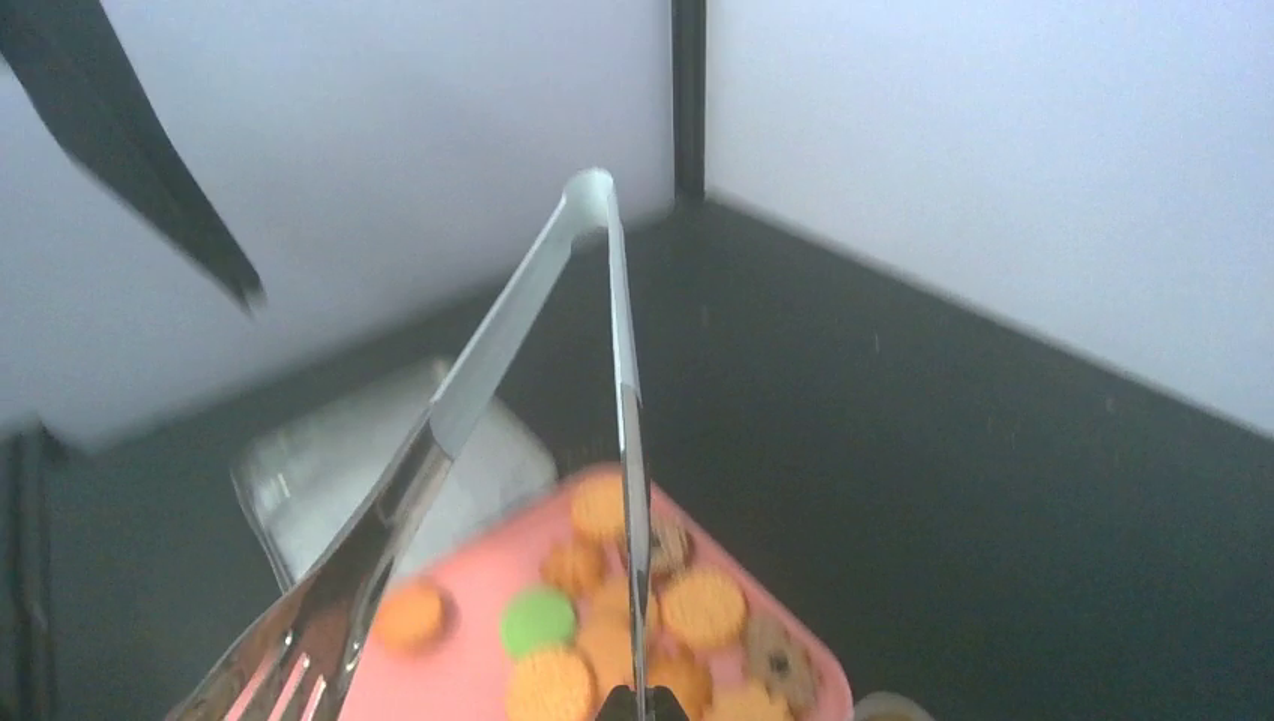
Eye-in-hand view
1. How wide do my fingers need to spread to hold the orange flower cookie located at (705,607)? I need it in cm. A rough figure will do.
About 5 cm, judging by the image.
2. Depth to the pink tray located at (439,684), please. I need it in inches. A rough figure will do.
Its depth is about 14 in.
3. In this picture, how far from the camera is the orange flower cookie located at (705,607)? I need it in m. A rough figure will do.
The orange flower cookie located at (705,607) sits about 0.36 m away.
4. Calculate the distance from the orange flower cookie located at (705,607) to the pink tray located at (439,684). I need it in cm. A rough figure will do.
Looks like 15 cm.
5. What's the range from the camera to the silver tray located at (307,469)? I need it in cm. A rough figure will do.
It's roughly 48 cm from the lens.
